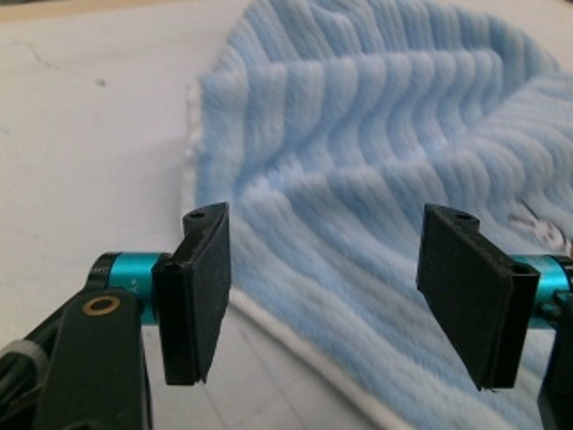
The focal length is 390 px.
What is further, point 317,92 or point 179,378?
point 317,92

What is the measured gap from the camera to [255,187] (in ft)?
0.581

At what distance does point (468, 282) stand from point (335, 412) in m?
0.067

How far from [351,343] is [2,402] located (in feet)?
0.348

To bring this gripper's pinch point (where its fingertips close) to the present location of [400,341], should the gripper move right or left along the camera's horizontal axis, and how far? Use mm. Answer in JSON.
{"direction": "right", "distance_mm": 31}

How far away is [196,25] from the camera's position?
288mm

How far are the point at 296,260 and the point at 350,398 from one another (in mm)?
55

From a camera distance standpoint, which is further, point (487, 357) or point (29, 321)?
point (29, 321)

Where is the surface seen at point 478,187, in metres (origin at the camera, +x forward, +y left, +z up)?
(0.189, -0.094, 0.014)

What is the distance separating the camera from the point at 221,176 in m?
0.175

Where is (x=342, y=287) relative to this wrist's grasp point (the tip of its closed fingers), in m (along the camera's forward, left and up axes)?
(0.040, -0.012, -0.021)

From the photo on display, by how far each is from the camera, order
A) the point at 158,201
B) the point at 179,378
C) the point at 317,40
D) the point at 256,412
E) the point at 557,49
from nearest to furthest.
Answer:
the point at 179,378 → the point at 256,412 → the point at 158,201 → the point at 317,40 → the point at 557,49

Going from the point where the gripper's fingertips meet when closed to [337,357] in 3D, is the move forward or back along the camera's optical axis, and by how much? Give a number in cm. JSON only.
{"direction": "forward", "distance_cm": 2.1}

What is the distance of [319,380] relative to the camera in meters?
0.129

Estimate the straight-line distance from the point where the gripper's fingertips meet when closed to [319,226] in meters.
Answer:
0.059

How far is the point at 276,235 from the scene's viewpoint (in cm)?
16.6

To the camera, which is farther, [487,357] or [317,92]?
[317,92]

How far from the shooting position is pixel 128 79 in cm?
23.0

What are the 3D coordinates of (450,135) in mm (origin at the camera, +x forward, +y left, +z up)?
(215, -91, 44)

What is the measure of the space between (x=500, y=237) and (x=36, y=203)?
207mm

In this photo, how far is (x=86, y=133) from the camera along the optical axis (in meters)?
0.195

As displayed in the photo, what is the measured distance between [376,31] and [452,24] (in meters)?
0.053

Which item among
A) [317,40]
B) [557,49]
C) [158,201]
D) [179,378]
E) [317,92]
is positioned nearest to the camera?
[179,378]

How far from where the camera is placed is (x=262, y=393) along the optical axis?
123 millimetres

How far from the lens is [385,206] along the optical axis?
0.584 ft

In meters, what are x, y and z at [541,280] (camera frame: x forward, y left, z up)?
(0.075, -0.050, -0.013)
